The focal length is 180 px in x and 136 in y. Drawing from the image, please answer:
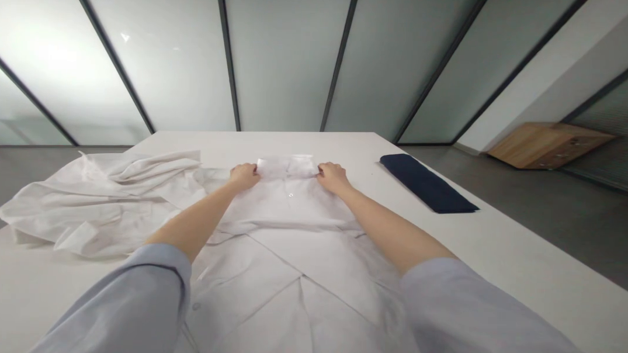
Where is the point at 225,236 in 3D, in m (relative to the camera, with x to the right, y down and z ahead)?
(-0.182, 0.165, 0.357)

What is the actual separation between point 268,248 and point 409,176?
0.557m

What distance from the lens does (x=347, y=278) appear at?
35.0 cm

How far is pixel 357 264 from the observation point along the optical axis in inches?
14.81

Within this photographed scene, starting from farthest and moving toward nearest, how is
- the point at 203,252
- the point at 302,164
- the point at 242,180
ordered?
the point at 302,164 → the point at 242,180 → the point at 203,252

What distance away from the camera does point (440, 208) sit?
0.581 m

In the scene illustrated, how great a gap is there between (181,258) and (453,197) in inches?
27.74

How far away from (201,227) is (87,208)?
29.3 centimetres

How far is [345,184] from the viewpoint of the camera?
48.4cm

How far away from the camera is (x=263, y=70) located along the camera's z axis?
1529 millimetres

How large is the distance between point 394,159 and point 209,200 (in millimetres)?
691

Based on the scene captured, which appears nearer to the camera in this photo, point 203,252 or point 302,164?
point 203,252

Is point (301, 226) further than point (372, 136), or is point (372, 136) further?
point (372, 136)

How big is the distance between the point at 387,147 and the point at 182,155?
825 mm

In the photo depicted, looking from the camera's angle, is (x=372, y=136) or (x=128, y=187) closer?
(x=128, y=187)

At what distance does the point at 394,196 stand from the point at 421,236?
0.943 feet

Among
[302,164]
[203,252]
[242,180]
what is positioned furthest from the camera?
[302,164]

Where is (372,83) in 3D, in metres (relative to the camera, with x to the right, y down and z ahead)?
(0.564, -1.230, 1.894)

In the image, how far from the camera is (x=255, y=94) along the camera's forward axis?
170.3 cm

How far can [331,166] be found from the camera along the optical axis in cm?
52.9

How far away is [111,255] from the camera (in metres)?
0.279

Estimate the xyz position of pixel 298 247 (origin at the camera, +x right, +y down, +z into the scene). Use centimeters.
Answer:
(-3.5, 18.8, 37.8)

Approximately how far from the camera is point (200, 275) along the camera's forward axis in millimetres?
297
